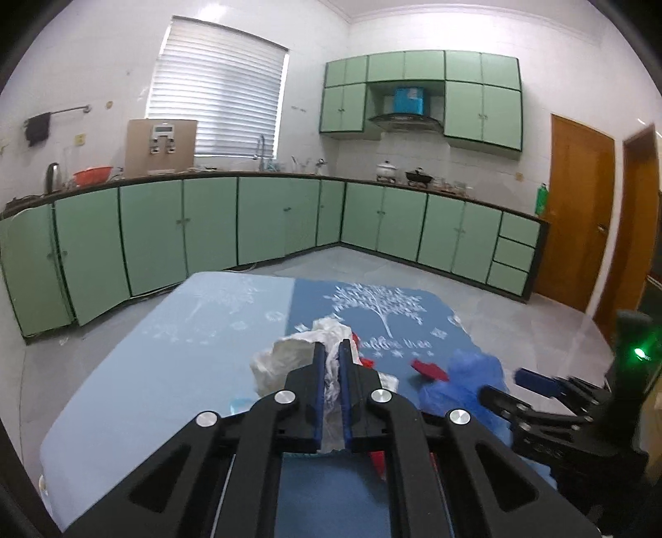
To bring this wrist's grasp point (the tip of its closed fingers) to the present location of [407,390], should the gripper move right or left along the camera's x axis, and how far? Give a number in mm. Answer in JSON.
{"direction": "right", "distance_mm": 96}

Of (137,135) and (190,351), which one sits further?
(137,135)

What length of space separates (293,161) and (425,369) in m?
2.751

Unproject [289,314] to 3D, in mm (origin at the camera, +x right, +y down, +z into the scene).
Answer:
(-75, 57, 441)

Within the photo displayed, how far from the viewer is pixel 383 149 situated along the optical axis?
273.3 centimetres

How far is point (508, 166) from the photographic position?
1940 mm

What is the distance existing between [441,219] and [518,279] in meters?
0.903

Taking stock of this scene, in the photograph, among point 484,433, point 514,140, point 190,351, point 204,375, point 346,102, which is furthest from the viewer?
point 346,102

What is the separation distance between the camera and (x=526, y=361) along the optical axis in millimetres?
1067

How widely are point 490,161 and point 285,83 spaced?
2328 mm

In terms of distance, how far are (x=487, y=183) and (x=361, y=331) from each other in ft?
8.487

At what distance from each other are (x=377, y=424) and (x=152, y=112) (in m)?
2.279

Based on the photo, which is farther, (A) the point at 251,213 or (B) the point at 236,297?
(A) the point at 251,213

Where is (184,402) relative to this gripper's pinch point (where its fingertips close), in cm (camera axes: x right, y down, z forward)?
(-16.9, 10.3, 10.2)

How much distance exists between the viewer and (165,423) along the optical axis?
0.198m

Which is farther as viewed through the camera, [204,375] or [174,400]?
[204,375]

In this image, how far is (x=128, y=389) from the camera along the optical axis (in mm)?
220

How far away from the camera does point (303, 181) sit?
83.65 inches

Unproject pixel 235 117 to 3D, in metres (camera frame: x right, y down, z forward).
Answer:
(-0.886, -1.513, 1.856)

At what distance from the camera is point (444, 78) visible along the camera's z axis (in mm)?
1680

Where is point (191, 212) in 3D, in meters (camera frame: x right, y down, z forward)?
(-0.909, -0.453, 1.430)

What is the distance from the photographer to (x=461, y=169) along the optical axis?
7.441 ft

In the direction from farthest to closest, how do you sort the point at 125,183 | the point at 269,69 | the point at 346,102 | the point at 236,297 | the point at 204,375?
the point at 346,102 > the point at 269,69 > the point at 125,183 > the point at 236,297 > the point at 204,375

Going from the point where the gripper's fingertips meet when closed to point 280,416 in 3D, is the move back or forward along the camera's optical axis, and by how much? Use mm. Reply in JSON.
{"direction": "back", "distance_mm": 60}

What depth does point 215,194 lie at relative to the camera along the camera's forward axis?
5.001ft

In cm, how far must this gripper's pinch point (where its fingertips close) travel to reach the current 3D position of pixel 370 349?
25.3

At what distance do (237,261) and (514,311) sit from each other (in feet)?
7.309
